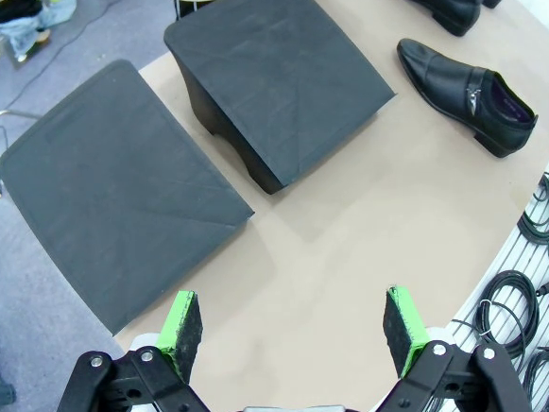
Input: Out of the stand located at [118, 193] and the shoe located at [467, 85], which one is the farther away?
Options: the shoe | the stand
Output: the shoe
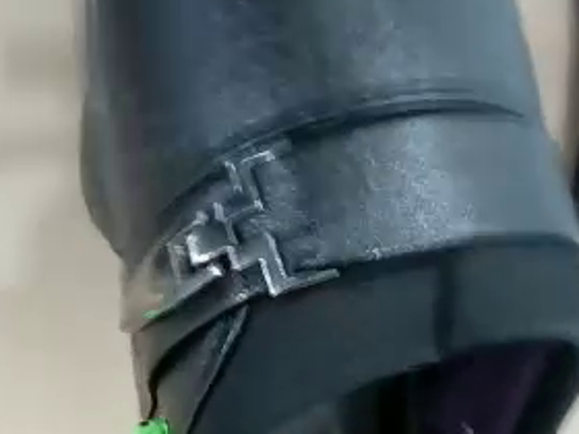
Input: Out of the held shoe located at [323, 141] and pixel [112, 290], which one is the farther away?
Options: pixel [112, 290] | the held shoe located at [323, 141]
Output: pixel [112, 290]
